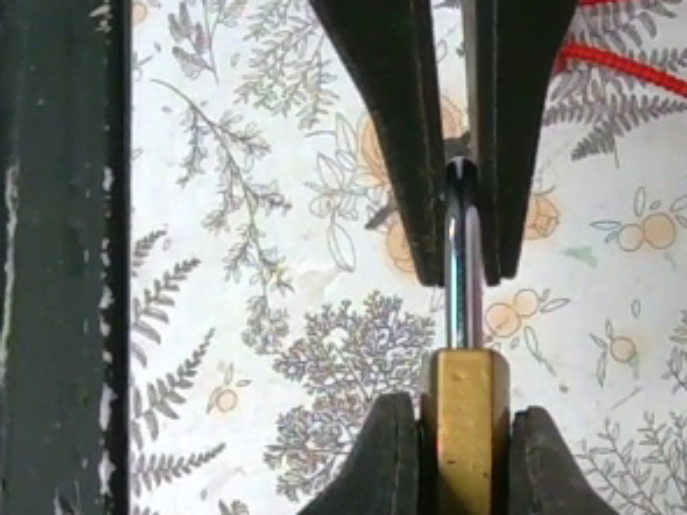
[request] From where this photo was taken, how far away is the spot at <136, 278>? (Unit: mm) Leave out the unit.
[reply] 392
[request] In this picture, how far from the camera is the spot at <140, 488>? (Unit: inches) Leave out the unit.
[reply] 14.3
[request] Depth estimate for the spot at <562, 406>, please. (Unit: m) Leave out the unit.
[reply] 0.323
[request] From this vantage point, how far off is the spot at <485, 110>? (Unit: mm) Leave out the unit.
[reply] 127
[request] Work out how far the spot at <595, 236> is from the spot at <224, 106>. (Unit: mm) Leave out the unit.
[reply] 157
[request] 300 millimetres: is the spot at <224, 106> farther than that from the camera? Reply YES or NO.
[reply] YES
